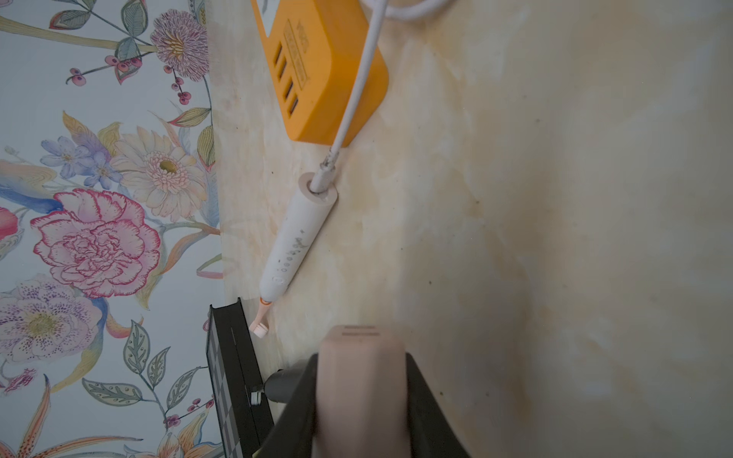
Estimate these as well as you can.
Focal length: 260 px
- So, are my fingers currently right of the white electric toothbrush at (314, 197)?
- yes
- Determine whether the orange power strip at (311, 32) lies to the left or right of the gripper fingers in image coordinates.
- left
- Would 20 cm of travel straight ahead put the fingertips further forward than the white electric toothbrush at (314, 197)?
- yes
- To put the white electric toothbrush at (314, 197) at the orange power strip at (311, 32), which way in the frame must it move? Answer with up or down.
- up
